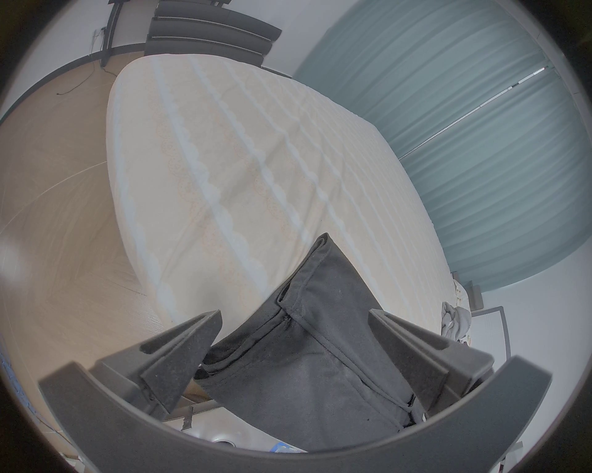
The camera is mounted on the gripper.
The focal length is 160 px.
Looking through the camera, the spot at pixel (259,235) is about 15.7 centimeters away.
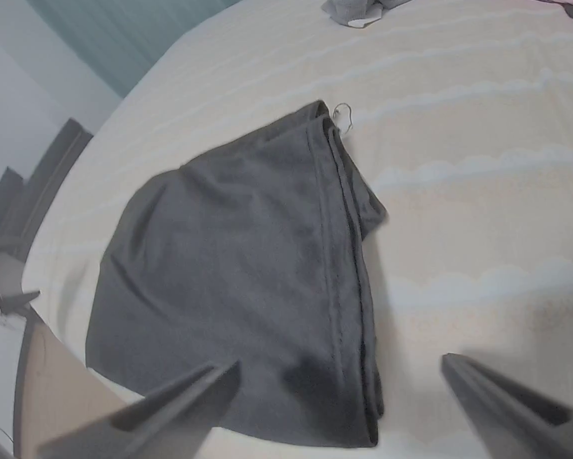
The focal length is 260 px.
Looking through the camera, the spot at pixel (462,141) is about 14.3 centimeters away.
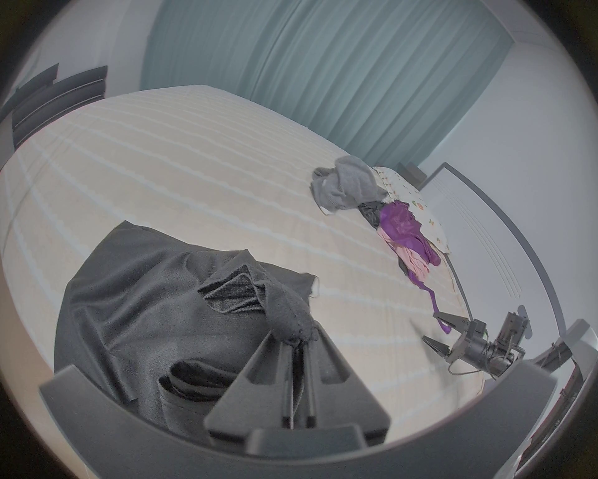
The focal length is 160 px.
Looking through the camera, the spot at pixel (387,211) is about 48.2 centimeters away.
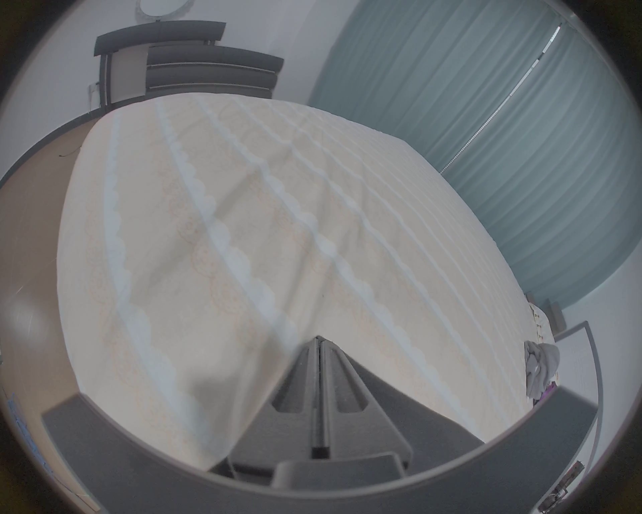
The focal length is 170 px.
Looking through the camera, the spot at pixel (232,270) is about 11.2 centimeters away.
